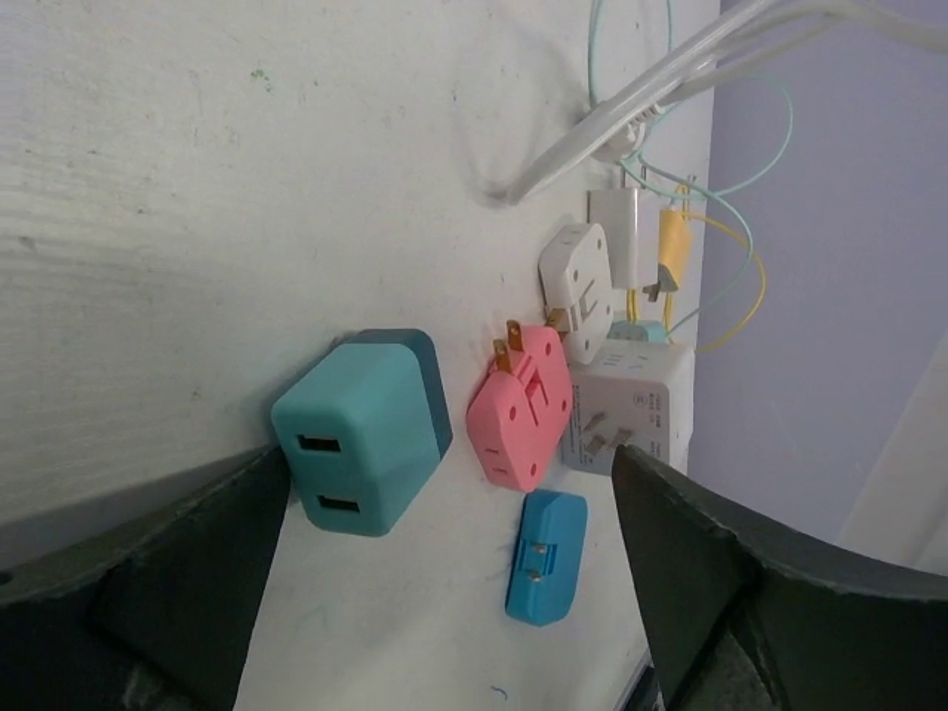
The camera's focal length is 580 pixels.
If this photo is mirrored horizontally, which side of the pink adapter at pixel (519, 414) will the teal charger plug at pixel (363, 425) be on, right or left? Right.
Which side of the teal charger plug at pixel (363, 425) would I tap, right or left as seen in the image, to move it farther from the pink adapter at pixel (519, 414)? Right.
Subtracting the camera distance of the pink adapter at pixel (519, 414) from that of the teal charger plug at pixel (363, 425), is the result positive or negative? Negative.
